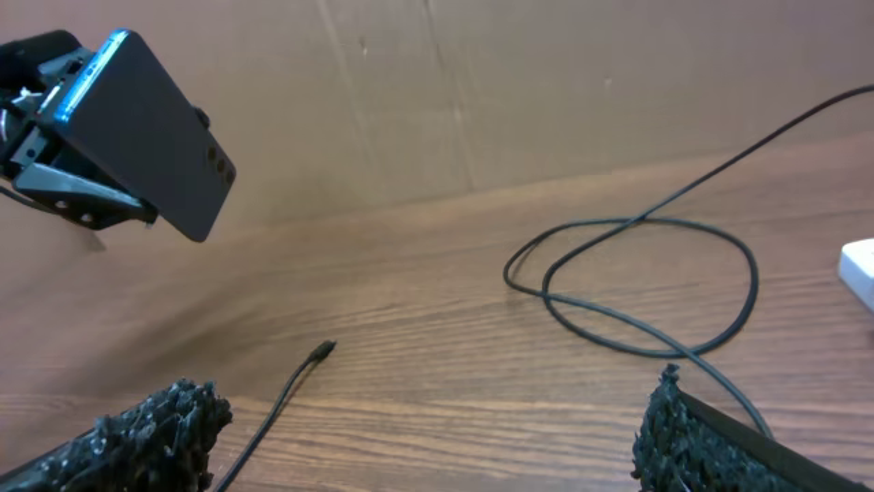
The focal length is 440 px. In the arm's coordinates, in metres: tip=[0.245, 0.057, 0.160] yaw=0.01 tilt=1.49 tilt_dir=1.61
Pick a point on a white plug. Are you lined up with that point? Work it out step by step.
White plug: pixel (856, 252)
Spot straight below the gripper: below the picture
Error right in the picture ≈ 0.254 m
Error up in the picture ≈ 0.194 m
Picture right, in the arm's axes = (cos(yaw), sin(yaw)) = (cos(0.01), sin(0.01)) = (1.000, 0.010)
Picture up, in the arm's axes = (-sin(yaw), cos(yaw)) = (-0.010, 1.000)
Move = error right · picture right + error up · picture up = 0.254 · (1.000, 0.010) + 0.194 · (-0.010, 1.000) = (0.252, 0.197) m
Target = tip + move = (0.245, 0.057) + (0.252, 0.197) = (0.497, 0.254) m
Length of the move = √(0.252² + 0.197²) = 0.320 m
Lined up (within 0.02 m)? 0.320 ≥ 0.02, so no
